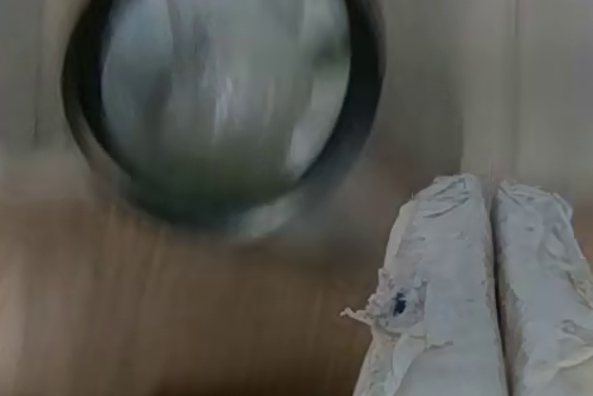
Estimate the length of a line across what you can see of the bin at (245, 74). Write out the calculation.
True span: about 20.8 cm
Edges: (81, 4), (372, 128)
Span in pixels = sqrt((372 - 81)^2 + (128 - 4)^2) = 316 px
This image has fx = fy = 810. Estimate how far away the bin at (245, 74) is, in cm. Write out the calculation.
Depth = focal length * true span / span in pixels = 810 * 20.8 / 316 = 53.3 cm
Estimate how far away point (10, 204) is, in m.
0.897
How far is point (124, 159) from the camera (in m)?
0.523
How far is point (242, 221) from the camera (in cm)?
49.8
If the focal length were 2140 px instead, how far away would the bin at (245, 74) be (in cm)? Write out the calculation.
Depth = focal length * true span / span in pixels = 2140 * 20.8 / 316 = 140.9 cm
